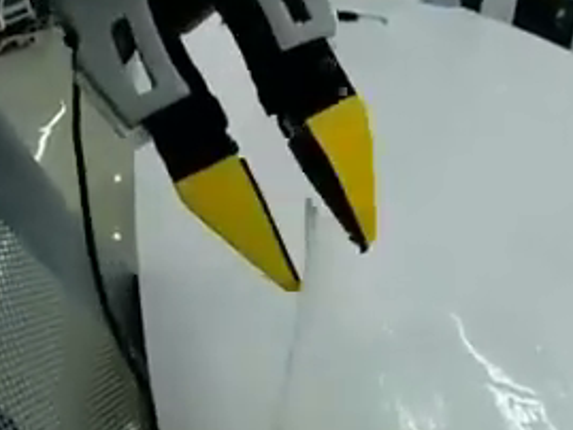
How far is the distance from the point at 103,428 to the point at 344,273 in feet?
0.62

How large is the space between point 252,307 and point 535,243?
24.5cm

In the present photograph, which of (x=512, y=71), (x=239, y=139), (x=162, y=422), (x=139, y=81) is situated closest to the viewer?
(x=139, y=81)

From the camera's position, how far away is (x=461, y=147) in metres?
0.49

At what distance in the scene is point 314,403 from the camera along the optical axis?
0.23 m

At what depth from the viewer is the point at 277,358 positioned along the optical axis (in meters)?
0.25

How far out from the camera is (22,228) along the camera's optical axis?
0.25m

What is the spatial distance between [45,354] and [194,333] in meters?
0.09

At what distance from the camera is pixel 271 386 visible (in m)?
0.23

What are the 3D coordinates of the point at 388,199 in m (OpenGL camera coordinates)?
(0.090, 0.014, -0.392)

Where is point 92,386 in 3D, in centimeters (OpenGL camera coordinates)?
(-11.8, -10.0, -23.9)

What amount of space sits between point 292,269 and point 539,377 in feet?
0.62

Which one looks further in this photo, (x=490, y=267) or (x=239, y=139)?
(x=239, y=139)

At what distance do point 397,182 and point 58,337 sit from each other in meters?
0.32

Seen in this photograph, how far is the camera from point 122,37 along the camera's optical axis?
5.35 inches

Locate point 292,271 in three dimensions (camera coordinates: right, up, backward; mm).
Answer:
(2, -19, -155)

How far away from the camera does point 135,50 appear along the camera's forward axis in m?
0.14

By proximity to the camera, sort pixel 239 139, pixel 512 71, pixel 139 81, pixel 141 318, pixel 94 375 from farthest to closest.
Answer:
pixel 512 71, pixel 239 139, pixel 141 318, pixel 94 375, pixel 139 81

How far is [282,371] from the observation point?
0.24 metres

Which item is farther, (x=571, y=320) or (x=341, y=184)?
(x=571, y=320)

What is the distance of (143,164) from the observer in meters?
0.43

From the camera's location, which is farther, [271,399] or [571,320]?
[571,320]

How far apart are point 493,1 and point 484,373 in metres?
2.78
